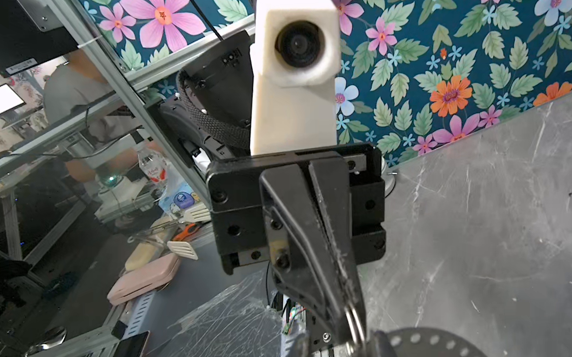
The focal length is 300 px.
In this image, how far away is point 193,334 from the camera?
59.9 cm

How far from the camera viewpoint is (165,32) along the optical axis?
62.7cm

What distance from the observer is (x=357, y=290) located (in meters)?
0.101

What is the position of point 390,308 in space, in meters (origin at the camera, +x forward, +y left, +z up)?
(0.436, -0.164, -0.188)

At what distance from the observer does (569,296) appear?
31.9cm

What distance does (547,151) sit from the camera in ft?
1.602

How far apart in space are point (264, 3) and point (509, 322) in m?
0.438

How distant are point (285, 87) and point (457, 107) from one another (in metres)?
0.698

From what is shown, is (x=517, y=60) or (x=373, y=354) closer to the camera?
(x=373, y=354)

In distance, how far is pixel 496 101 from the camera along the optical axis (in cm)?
66.0

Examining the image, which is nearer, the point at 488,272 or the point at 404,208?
the point at 488,272

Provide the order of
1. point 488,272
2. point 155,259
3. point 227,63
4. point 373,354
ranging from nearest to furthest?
point 373,354
point 227,63
point 488,272
point 155,259

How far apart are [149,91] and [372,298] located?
1.921ft

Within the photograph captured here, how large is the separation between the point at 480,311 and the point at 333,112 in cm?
37.5

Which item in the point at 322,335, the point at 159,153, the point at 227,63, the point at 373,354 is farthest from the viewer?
the point at 159,153

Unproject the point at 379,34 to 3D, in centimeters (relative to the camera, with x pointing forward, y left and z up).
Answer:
(60.8, -20.3, 28.9)

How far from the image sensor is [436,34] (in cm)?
59.8

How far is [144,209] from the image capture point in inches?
49.89

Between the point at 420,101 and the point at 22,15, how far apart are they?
2.788 feet

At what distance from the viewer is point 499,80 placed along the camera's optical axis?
63.4cm

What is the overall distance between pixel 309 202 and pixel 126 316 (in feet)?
2.497

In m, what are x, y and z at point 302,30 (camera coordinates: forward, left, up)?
(0.125, -0.008, 0.058)

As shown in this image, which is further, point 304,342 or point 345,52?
point 345,52
